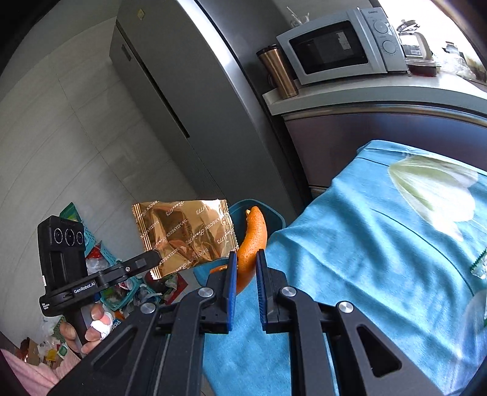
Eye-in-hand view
How wide should I open the fingers to get around the gold wrapper near x=190, y=234?
[A] 0.07 metres
[B] 0.12 metres
A
What distance separates the gold wrapper near x=190, y=234 from the camera?
[A] 0.39 metres
[B] 0.09 metres
[C] 0.82 metres
[D] 0.19 metres
D
